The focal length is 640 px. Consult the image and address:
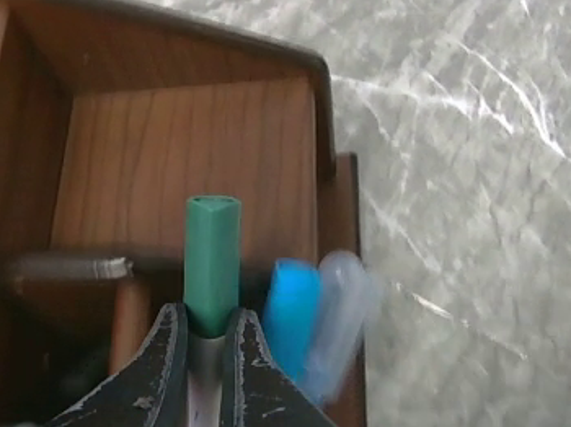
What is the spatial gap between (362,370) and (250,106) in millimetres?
113

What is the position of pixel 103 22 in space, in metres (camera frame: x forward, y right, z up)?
(0.185, -0.053, 0.056)

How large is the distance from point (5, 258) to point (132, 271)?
0.116 ft

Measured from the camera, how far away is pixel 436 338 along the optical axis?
254 millimetres

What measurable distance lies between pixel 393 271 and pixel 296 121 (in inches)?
3.72

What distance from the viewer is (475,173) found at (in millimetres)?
284

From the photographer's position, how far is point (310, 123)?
20.2 centimetres

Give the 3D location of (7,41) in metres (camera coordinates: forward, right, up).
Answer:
(0.179, -0.079, 0.049)

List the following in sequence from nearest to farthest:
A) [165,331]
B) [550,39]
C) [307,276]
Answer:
[165,331]
[307,276]
[550,39]

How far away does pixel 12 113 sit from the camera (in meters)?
0.179

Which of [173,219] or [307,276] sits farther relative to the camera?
[173,219]

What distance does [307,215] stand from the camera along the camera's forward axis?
0.617ft

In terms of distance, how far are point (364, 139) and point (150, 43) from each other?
0.428 ft

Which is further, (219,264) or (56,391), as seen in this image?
(56,391)

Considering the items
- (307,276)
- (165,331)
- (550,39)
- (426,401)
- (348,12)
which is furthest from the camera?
(348,12)

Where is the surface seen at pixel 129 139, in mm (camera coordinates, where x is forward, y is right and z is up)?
(205, -51, 24)

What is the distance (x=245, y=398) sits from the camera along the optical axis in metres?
0.090

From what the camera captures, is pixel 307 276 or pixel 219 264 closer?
pixel 219 264

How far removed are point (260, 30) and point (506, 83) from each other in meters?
0.123

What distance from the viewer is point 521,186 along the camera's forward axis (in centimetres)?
27.9

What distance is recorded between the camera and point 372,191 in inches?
11.24

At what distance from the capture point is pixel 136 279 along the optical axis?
0.158 meters

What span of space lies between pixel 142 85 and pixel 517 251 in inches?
6.42
